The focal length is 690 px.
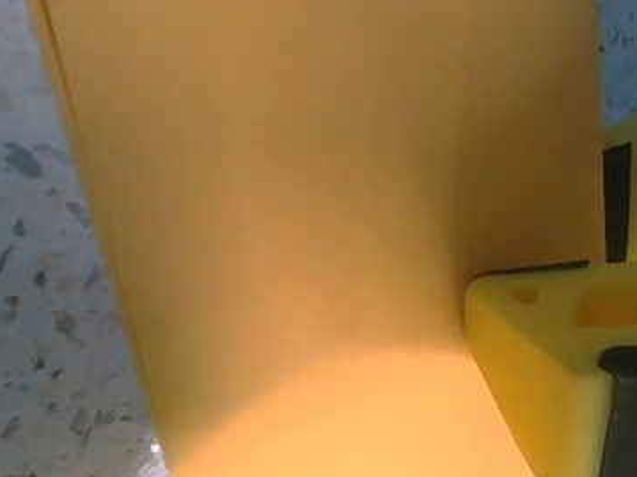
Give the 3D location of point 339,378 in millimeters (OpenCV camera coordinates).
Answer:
(4, 24, 118)

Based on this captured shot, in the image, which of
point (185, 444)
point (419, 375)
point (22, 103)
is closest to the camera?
point (22, 103)

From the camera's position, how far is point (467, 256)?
130 millimetres

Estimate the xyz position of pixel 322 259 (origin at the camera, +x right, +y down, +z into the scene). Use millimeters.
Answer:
(1, 4, 112)

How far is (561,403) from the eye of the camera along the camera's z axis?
9.3 cm

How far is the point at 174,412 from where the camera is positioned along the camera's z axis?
102 mm

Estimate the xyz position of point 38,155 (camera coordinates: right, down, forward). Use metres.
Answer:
(-0.034, -0.010, 0.085)

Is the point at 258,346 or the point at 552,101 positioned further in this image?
the point at 552,101

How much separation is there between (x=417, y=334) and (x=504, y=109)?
44 millimetres

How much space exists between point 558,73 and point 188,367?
3.55 inches

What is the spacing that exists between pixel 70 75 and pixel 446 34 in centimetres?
6.3

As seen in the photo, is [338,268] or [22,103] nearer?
[22,103]

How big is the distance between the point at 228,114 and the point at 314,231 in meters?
0.023

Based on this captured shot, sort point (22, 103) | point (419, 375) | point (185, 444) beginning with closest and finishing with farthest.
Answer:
point (22, 103) → point (185, 444) → point (419, 375)

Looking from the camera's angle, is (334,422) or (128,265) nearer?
(128,265)

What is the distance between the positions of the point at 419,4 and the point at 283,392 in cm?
6.7

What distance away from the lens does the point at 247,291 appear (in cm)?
10.6

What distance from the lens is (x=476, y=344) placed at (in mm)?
124

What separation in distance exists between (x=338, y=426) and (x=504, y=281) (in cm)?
3.8

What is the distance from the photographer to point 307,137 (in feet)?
0.351

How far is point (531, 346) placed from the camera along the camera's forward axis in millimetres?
99

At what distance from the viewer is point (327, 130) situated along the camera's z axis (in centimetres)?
10.9

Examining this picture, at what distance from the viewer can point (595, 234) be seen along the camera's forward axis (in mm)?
146
